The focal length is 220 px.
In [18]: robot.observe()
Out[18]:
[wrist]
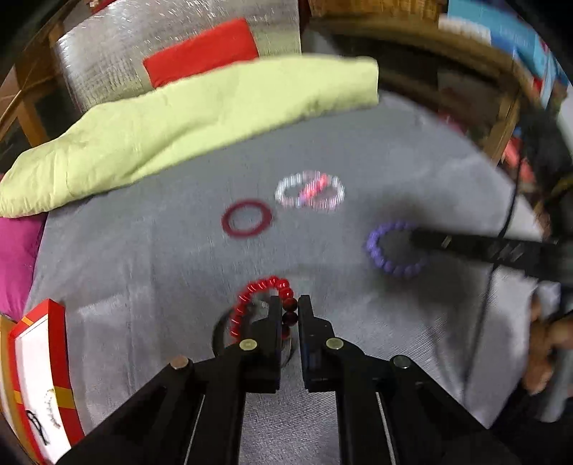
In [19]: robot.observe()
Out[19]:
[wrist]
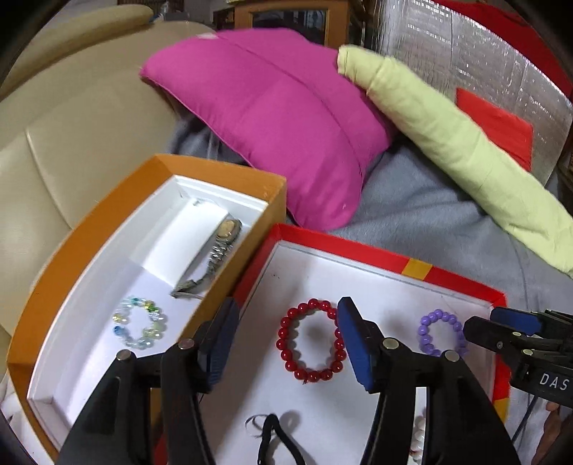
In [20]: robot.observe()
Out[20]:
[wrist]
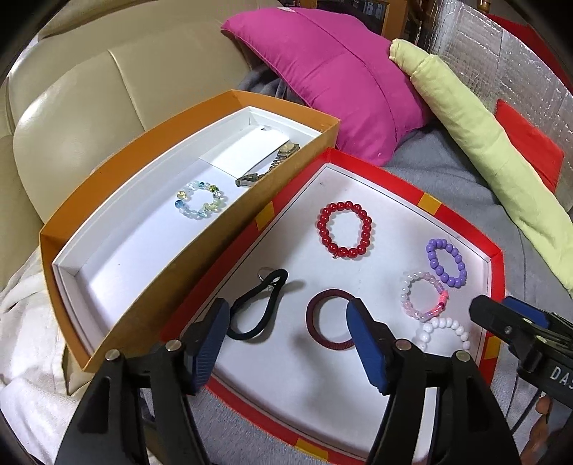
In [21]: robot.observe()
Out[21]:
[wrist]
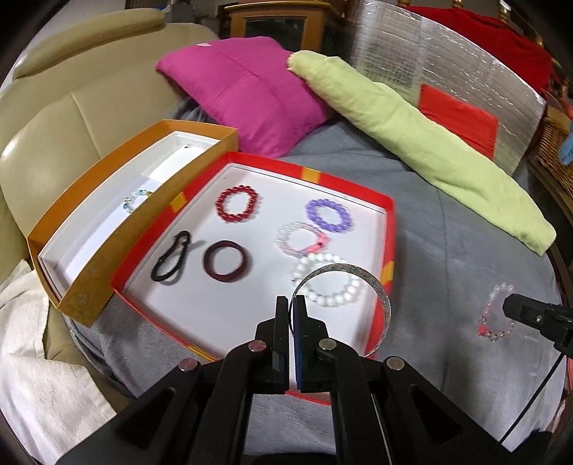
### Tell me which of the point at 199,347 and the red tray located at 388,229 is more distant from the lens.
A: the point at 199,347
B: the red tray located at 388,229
B

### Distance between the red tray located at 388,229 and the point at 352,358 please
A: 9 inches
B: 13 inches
A

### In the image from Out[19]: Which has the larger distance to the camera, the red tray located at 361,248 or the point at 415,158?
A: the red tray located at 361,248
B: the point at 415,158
B

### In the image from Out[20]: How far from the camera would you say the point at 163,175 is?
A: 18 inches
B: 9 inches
B

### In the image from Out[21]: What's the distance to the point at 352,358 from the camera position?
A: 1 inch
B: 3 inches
B

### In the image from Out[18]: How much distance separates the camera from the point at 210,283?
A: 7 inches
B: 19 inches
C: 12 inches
A

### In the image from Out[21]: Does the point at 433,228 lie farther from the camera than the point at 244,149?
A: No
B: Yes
A

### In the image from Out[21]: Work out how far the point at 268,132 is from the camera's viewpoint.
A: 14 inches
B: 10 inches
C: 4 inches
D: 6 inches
A

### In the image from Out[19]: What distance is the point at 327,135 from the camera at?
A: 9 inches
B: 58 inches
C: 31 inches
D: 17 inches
A

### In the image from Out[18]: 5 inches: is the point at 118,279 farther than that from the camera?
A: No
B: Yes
B

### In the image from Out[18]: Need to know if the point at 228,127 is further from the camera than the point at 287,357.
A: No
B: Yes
B

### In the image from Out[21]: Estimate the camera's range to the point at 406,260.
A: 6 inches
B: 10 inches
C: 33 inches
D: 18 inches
B

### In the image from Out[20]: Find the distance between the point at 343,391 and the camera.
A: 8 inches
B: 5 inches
B

